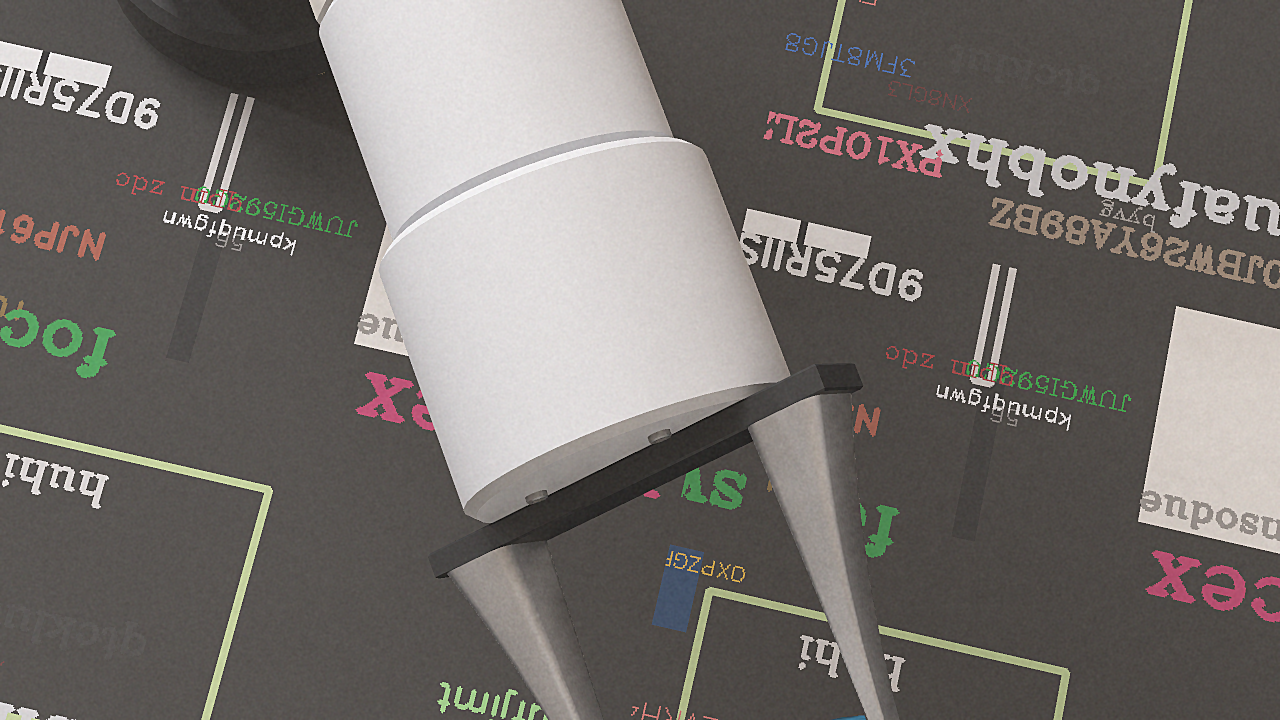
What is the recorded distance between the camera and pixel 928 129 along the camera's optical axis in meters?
1.020

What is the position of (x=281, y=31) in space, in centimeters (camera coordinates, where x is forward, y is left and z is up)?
(98.5, 11.9, 10.9)

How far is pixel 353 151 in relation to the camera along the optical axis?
3.313 feet

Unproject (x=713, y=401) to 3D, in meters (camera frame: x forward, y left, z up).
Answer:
(0.610, -0.015, -0.009)

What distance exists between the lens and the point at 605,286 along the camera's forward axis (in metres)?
0.609

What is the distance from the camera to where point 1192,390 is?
994mm

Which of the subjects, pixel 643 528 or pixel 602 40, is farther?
pixel 643 528

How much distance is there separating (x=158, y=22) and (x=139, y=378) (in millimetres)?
119

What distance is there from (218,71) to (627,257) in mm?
425

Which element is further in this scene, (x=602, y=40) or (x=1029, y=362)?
(x=1029, y=362)

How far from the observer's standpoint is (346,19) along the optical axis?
64.0 cm

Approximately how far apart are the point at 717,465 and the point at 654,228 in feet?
1.209

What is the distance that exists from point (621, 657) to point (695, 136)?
0.605ft

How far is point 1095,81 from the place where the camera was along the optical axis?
1.029 metres

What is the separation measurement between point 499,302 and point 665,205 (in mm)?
41

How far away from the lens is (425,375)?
2.072 ft

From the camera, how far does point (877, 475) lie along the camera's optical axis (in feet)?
3.216

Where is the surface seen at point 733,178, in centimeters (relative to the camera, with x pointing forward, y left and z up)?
(101.2, -3.2, 6.2)

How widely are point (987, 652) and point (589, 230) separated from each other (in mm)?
391

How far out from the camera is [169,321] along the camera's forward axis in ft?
3.242

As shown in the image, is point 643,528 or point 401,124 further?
point 643,528
